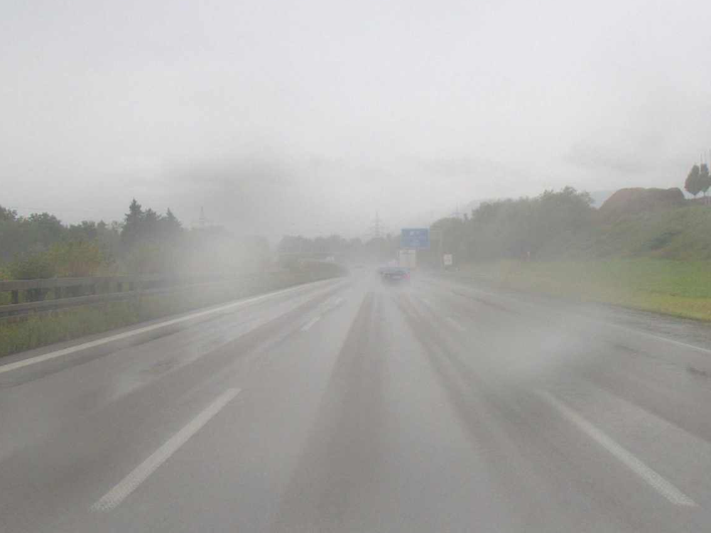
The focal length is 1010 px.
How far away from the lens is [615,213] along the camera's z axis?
31967 millimetres

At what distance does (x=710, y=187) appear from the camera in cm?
3109

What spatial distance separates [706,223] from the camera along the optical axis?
3124 cm

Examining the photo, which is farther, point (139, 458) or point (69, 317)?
point (69, 317)

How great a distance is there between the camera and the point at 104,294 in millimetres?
25351

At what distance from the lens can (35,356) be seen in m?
16.3

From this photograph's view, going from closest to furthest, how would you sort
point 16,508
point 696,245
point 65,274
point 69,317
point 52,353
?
point 16,508, point 52,353, point 69,317, point 65,274, point 696,245

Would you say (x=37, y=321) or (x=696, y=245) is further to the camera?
(x=696, y=245)

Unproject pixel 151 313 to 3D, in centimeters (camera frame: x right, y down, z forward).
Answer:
(-559, 123, 2808)

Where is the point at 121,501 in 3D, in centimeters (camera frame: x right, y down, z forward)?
(-148, 142, 653)

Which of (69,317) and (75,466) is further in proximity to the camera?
(69,317)

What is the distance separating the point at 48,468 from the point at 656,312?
2687 centimetres

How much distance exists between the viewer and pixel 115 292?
27.5 meters

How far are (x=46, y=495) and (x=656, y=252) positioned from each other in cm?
2755

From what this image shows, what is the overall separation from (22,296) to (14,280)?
1.34 ft

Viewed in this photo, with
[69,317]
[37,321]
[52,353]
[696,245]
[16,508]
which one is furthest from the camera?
[696,245]

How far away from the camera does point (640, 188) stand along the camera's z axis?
31.7 meters

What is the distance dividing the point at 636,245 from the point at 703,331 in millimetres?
3278

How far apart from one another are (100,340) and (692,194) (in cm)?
1956

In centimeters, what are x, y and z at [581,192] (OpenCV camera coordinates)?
(725, -227, 3216)

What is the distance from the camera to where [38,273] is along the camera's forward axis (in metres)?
21.5

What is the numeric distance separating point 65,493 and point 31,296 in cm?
1568

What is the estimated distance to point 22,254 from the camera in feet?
70.0
